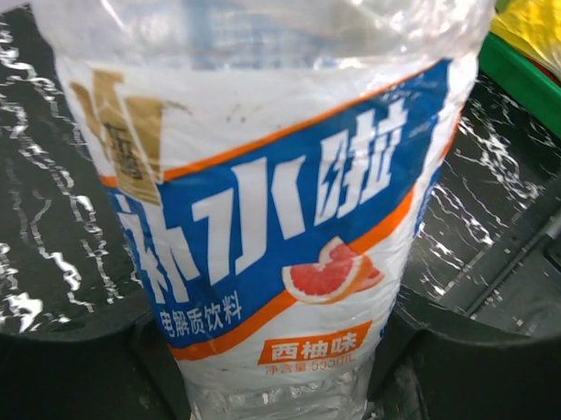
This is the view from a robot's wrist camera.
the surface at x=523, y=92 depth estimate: 21.7 inches
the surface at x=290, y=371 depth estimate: 3.1 inches
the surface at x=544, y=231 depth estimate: 19.3 inches
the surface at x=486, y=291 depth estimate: 17.6 inches
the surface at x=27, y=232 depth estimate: 16.3 inches
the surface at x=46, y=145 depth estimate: 18.0 inches
